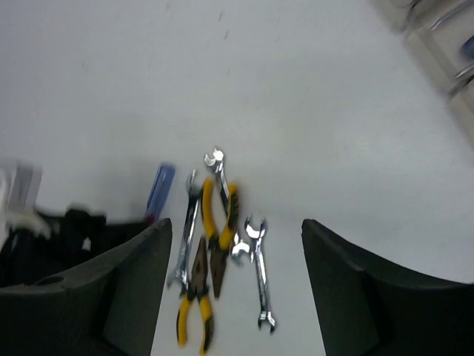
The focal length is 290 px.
Someone meant to say 'the right one' of the silver wrench seen at 255,235 and the small wrench seen at 178,274, as the camera sees them, but said 'the left one' by mistake. Which did they intend, the silver wrench seen at 255,235 or the small wrench seen at 178,274?
A. the silver wrench
B. the small wrench
A
If the silver wrench seen at 255,235 and the small wrench seen at 178,274 were packed into a tray keeping their left-to-right order from the photo, which end would the small wrench seen at 178,274 go in, left or right?
A. right
B. left
B
Gripper yanks the pliers seen at 198,288 sideways, camera view: which way does it go, right or left?
A. left
B. right
B
